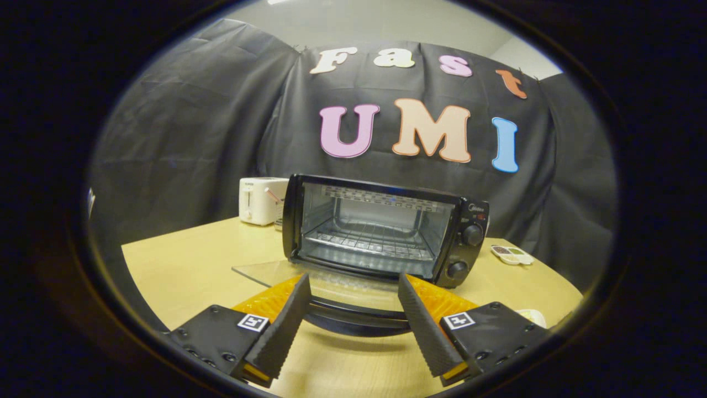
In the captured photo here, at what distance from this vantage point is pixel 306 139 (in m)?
0.823

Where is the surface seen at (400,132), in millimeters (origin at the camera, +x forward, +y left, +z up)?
(713, -183, 366)

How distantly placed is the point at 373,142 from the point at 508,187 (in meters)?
0.699

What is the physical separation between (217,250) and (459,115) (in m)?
1.050

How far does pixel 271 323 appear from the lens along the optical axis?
0.067 meters

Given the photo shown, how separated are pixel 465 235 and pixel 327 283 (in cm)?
25.5

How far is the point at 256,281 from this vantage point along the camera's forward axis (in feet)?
0.863

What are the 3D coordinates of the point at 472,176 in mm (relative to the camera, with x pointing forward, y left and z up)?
(681, -509, 152)

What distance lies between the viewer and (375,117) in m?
0.724

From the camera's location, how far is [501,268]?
1.215 ft

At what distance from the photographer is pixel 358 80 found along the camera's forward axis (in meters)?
0.716

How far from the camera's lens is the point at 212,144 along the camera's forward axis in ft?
1.793

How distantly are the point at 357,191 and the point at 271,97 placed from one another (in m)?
0.977

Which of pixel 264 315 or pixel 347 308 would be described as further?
pixel 347 308

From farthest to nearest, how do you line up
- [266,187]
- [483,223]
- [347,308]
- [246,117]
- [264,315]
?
[246,117] → [266,187] → [483,223] → [347,308] → [264,315]

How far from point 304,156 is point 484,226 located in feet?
2.715

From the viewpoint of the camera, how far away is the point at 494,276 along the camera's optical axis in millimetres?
337

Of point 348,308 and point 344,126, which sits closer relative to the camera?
point 348,308

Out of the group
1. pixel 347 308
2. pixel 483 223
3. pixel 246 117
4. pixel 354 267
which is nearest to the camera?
pixel 347 308

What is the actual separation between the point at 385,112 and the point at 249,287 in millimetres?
857

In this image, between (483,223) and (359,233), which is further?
(359,233)

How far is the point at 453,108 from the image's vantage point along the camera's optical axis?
2.075 feet

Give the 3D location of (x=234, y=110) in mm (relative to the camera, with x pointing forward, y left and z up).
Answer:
(592, 592, 524)
